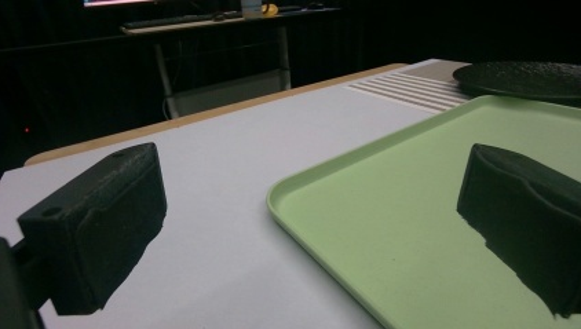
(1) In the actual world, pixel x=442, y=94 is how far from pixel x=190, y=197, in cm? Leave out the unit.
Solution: 41.6
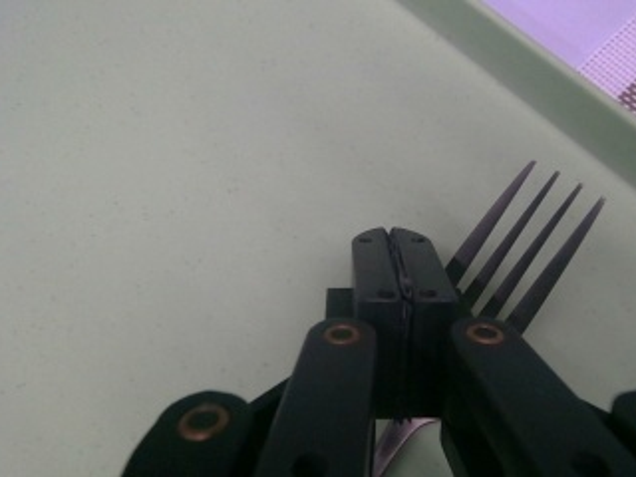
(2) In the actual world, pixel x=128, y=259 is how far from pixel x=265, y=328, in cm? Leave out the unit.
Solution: 4.6
